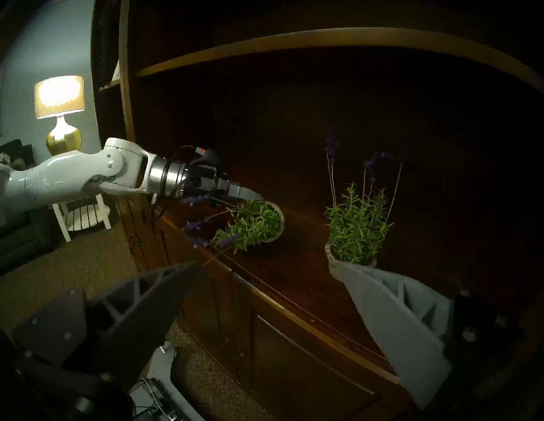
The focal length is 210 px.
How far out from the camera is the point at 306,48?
207 mm

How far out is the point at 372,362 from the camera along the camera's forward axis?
0.274m

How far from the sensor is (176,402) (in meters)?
0.651

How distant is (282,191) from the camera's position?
66.5 cm

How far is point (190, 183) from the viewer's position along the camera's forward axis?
15.66 inches

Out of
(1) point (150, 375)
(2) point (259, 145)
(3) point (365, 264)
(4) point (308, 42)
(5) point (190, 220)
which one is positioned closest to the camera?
(4) point (308, 42)

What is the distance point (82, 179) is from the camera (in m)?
0.320

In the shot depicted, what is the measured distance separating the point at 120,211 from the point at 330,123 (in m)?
1.106

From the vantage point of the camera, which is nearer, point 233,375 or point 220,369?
point 233,375

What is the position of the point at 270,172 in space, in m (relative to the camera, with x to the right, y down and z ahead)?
(0.006, -0.118, 0.669)

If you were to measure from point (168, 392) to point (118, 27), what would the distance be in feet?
4.742

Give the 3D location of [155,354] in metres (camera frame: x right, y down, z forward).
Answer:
(-0.509, 0.657, 0.817)

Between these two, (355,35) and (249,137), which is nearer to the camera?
(355,35)

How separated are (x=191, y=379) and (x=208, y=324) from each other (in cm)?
42.0

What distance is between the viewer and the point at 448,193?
0.374 meters

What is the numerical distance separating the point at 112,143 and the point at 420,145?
0.600 meters

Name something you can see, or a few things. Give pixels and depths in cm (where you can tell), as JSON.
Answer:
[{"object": "white slatted side table", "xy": [84, 215], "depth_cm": 177.1}, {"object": "lit table lamp", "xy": [60, 112]}]

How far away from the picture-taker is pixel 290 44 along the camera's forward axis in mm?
213
